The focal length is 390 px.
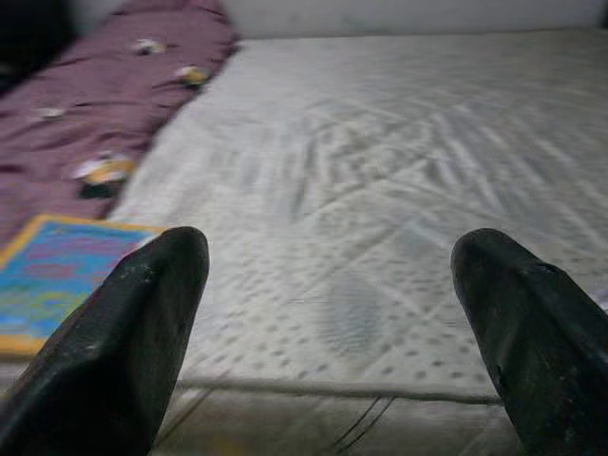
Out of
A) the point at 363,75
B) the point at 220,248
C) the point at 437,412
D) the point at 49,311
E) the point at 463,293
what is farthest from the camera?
the point at 363,75

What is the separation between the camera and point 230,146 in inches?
24.97

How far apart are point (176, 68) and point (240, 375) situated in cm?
78.7

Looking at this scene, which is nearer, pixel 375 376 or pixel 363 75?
pixel 375 376

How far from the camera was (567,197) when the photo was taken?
48.5 cm

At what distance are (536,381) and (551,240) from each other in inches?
16.44

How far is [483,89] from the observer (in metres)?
0.828

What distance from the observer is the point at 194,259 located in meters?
0.094

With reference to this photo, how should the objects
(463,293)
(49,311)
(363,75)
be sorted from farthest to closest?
(363,75) → (49,311) → (463,293)

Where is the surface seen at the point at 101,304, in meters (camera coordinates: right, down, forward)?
(-0.033, 0.012, 0.063)

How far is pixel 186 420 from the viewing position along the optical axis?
0.296 meters

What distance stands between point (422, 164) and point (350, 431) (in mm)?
393

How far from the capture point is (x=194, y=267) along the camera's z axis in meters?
0.094

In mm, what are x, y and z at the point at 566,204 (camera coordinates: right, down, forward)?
(319, -29, 472)

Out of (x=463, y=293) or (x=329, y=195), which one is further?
(x=329, y=195)

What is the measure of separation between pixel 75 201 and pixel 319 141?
0.364 m

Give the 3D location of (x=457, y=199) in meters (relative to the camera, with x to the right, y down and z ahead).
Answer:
(0.191, -0.037, 0.489)

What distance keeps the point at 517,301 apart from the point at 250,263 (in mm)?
351

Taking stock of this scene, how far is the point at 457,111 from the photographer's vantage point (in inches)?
28.74

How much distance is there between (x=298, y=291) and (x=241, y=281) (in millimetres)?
59

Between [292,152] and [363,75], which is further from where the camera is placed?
[363,75]

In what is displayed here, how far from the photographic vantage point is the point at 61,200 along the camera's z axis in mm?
479

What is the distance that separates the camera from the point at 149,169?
1.919ft
